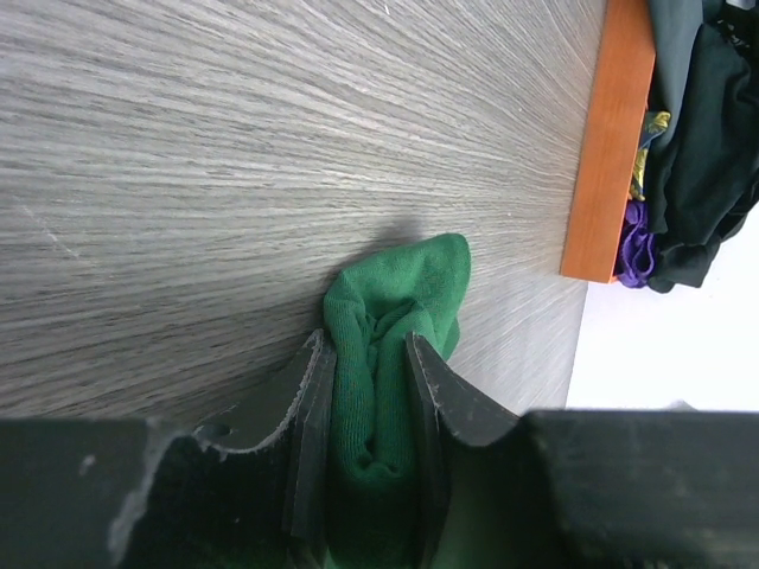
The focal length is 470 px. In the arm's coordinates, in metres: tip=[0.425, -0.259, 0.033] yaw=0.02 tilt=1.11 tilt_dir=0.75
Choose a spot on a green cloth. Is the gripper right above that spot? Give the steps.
Green cloth: pixel (407, 289)
Going straight down, the gripper lands at: (370, 344)
Gap right in the picture ≈ 0.026 m
Gap up in the picture ≈ 0.011 m
Picture right, in the arm's axes = (cos(yaw), sin(yaw)) = (cos(0.02), sin(0.02)) = (1.000, 0.020)
Picture up, in the arm's axes = (-sin(yaw), cos(yaw)) = (-0.020, 1.000)
Move = gap right * picture right + gap up * picture up = 0.026 * (1.000, 0.020) + 0.011 * (-0.020, 1.000) = (0.026, 0.012) m
New position = tip + move = (0.425, -0.259) + (0.026, 0.012) = (0.451, -0.247) m
Length of the move = sqrt(0.026^2 + 0.012^2) = 0.029 m
Lined up (within 0.02 m)? 0.029 >= 0.02, so no
